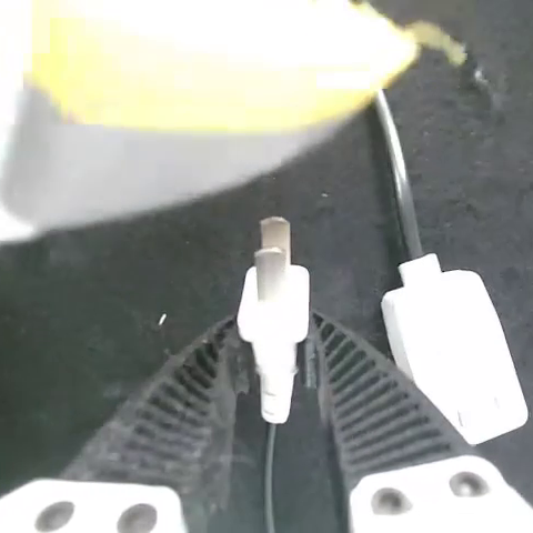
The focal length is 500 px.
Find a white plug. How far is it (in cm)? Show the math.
Position in the image: (445, 333)
Opposite edges: (418, 259), (483, 441)
Apparent span = √((483 − 418)² + (441 − 259)²) = 193 px
Physical span ≈ 5.5 cm
Depth = focal length × physical span ÷ apparent span = 500 × 5.5 ÷ 193 = 14.2 cm
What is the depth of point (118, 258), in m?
0.147
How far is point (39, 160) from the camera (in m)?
0.143
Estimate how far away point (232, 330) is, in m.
0.116
